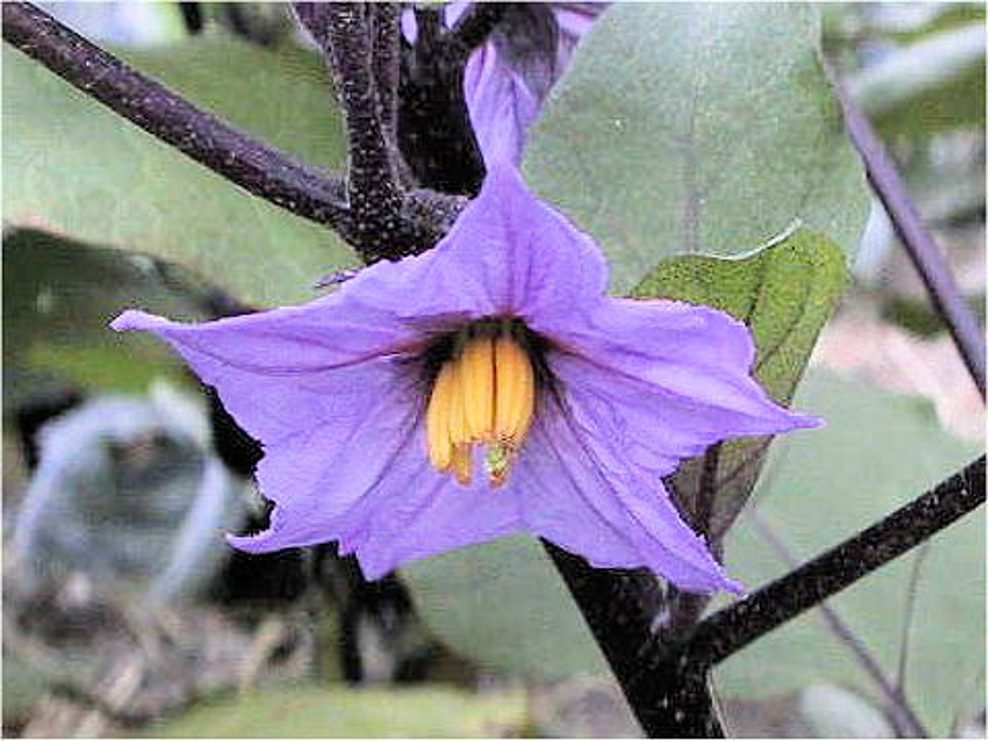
(1) To grasp the out-of-focus leaf at 779,332, what opening width is needed? Tell me briefly.
Solution: Something like 1.1 centimeters.
(2) the depth at the purple flower at 484,402? Answer in a sentence.
Solution: The purple flower at 484,402 sits about 16.6 centimeters away.
(3) Find the true width of the flower center. Tell me briefly.
Solution: About 0.7 centimeters across.
(4) What would the flower center measure tip to tip? Tell me briefly.
Solution: Somewhere around 1.1 centimeters.
(5) I'd like to know the distance between the flower center at 480,402 and the out-of-focus leaf at 779,332. Tell me briefly.
Solution: Straight line: 2.0 centimeters.
